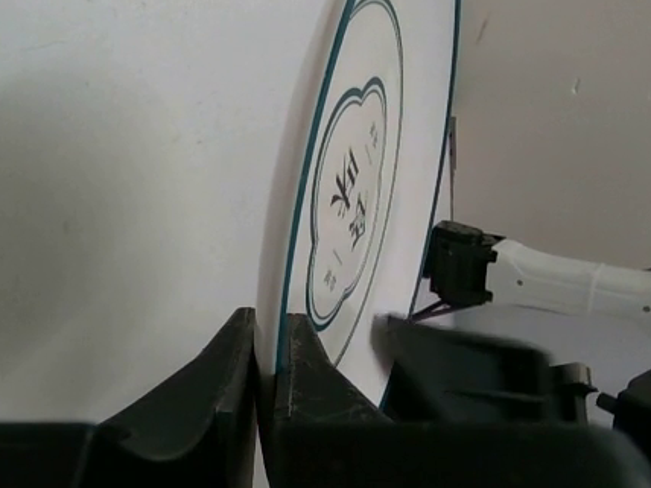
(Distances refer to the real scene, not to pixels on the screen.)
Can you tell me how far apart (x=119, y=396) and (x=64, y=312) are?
7.6 cm

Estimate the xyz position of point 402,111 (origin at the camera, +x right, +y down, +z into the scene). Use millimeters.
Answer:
(27, -47, 214)

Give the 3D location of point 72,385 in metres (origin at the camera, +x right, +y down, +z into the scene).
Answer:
(-0.145, 0.081, 0.331)

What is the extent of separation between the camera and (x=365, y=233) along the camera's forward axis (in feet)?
0.69

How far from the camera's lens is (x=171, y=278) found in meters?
0.40

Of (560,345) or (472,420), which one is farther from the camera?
(560,345)

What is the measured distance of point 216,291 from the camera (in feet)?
1.47

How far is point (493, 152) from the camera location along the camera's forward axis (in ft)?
3.12

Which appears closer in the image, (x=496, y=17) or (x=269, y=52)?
(x=269, y=52)

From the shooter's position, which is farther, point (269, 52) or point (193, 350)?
point (269, 52)

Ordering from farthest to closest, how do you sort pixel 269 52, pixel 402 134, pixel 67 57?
pixel 269 52, pixel 67 57, pixel 402 134

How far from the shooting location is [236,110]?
443mm

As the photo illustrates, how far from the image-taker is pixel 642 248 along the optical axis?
0.92 m

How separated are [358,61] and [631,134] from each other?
799 millimetres

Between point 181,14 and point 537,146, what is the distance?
0.68 m

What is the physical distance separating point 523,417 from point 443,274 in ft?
1.44

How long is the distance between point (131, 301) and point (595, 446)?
361mm

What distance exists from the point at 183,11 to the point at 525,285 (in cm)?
44.1

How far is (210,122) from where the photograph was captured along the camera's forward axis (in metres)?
0.42

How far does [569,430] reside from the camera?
3.4cm

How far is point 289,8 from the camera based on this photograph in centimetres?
49.4

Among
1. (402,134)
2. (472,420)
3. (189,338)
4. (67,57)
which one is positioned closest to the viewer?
(402,134)

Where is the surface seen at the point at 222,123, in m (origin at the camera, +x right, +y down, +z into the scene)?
(-0.074, -0.087, 0.431)
